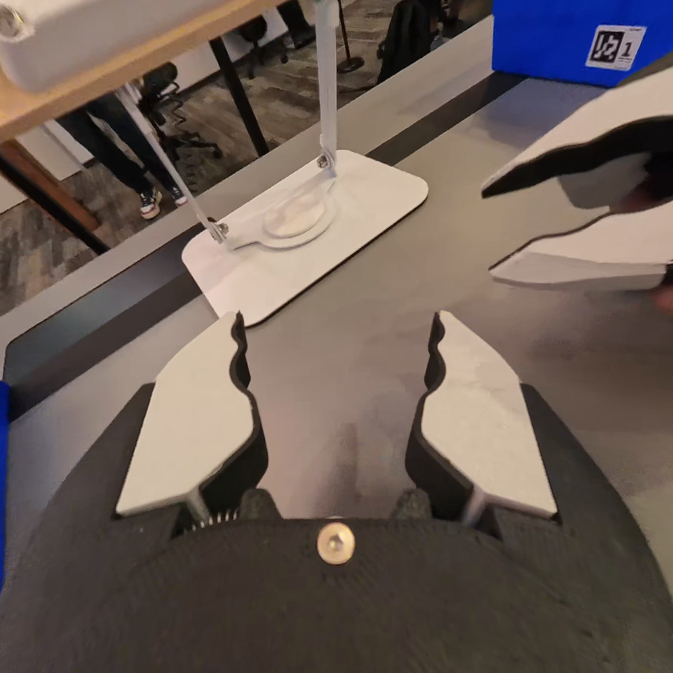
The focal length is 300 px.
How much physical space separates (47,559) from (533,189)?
32.8 cm

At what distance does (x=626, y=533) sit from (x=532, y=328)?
15.1 cm

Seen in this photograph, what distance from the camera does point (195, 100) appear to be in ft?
10.62

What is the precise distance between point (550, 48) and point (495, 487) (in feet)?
1.49

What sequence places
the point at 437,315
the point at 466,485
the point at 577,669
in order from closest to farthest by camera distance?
the point at 577,669 → the point at 466,485 → the point at 437,315

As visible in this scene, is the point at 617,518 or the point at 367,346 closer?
the point at 617,518

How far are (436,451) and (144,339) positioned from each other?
0.28 metres

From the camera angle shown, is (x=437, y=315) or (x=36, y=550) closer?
(x=36, y=550)

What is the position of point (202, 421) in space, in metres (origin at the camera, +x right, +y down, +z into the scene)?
(-0.033, 0.021, 0.075)

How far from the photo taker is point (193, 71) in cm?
331.1

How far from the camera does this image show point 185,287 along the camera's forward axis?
29.5cm

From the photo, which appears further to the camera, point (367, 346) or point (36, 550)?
point (367, 346)

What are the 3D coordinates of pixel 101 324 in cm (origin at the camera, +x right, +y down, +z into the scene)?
(-23.2, -1.3, 29.8)

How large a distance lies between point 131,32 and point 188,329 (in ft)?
0.61

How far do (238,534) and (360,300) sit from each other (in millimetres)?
193

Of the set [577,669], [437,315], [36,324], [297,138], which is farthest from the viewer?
[297,138]

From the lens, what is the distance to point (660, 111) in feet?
0.36

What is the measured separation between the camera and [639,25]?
0.815ft

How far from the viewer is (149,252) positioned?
348 millimetres

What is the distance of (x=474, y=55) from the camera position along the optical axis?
41.0 centimetres

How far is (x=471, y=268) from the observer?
219mm

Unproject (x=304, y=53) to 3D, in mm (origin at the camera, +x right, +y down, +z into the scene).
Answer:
(-332, -3008, 3160)

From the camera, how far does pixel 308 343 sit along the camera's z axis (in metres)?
0.22
